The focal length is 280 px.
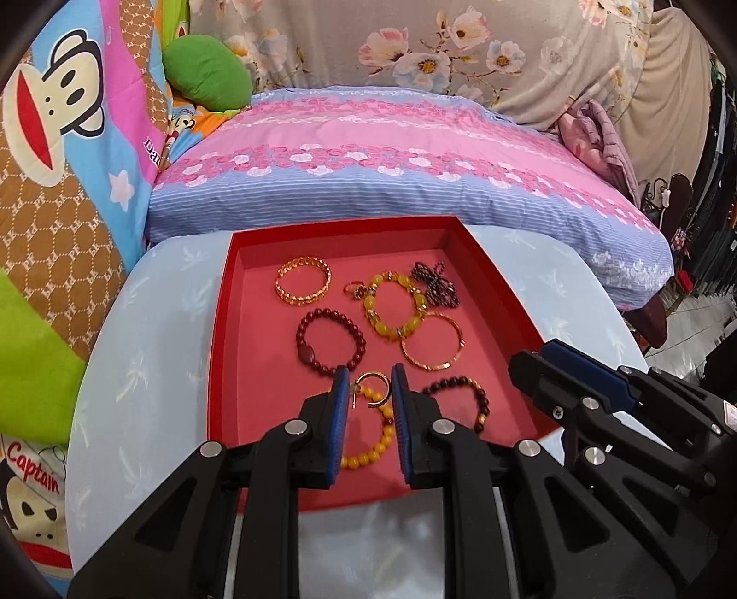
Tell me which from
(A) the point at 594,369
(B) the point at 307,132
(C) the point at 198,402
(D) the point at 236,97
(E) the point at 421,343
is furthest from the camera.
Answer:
(D) the point at 236,97

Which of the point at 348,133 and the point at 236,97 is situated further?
the point at 236,97

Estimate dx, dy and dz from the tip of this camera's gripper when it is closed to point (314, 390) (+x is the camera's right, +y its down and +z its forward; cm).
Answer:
(-4.1, 3.5, 7.5)

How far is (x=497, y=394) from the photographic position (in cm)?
21.0

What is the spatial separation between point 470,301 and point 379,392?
5.43 inches

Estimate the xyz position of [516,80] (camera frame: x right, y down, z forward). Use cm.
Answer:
(59.7, -88.3, 76.7)

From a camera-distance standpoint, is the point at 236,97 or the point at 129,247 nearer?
the point at 129,247

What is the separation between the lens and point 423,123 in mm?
631

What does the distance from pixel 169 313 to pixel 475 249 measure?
321mm

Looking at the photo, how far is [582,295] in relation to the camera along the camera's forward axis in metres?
0.30

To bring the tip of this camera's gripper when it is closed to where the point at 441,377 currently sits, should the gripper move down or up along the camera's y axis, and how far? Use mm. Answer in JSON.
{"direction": "down", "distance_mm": 29}

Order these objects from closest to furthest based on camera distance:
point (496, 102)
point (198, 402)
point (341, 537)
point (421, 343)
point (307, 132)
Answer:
point (341, 537) < point (198, 402) < point (421, 343) < point (307, 132) < point (496, 102)

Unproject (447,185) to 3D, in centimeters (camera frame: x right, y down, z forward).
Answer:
(11.5, -16.6, 38.0)

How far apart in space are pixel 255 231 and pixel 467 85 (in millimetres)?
1094

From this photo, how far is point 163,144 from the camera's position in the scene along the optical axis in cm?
37.1

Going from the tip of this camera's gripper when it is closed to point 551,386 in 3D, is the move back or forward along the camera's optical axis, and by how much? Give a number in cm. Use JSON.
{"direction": "back", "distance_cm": 3.7}

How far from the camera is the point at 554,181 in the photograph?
1.620ft

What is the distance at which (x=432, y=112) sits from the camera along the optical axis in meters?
0.74

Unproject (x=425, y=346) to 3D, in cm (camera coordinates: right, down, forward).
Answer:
(4.9, 4.1, 23.8)

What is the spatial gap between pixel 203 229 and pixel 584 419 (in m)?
0.46

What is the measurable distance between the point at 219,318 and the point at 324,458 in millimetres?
156

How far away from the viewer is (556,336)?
252 millimetres

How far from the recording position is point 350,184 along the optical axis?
36.1 cm

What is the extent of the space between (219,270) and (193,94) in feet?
2.02

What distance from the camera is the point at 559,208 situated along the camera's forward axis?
402 mm

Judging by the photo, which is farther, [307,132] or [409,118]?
[409,118]

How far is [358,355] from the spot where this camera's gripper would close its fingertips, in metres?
0.09
